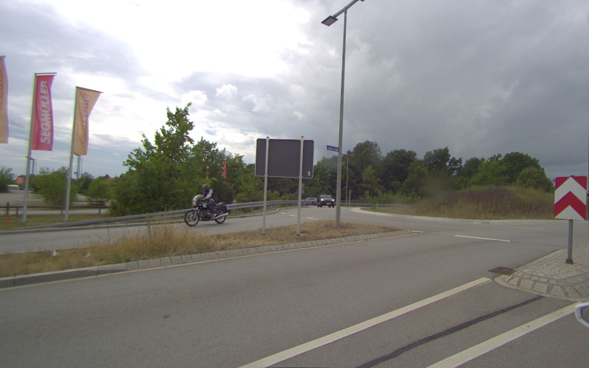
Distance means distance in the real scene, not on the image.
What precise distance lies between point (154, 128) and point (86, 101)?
22.1 ft

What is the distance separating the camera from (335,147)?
1104 centimetres

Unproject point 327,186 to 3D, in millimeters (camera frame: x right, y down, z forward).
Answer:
(6780, -17, 67331)

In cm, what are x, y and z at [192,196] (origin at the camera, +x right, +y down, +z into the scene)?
(-1099, 103, 3177)

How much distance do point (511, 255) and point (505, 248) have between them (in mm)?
893

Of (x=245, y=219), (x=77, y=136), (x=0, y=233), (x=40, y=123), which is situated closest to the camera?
(x=0, y=233)

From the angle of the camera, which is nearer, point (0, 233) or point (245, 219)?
point (0, 233)

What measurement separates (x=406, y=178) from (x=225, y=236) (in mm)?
56363

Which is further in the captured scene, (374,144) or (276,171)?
(374,144)

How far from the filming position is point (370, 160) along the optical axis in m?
74.0

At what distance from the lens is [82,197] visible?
1360 inches

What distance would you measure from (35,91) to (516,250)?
74.7 ft

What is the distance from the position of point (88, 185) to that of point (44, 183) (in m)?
4.69

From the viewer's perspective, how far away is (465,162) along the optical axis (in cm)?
7159

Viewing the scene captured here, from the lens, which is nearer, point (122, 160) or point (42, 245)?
point (42, 245)

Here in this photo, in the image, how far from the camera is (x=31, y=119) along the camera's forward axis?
1674cm

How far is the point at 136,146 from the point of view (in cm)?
2703

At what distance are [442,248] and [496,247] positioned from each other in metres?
1.44

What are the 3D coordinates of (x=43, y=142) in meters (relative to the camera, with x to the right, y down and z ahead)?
(-14.07, -2.34, 16.78)

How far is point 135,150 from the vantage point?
88.7 feet

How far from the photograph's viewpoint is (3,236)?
27.5ft

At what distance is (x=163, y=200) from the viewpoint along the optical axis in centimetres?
2489

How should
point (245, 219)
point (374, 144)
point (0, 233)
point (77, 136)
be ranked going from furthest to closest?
1. point (374, 144)
2. point (77, 136)
3. point (245, 219)
4. point (0, 233)
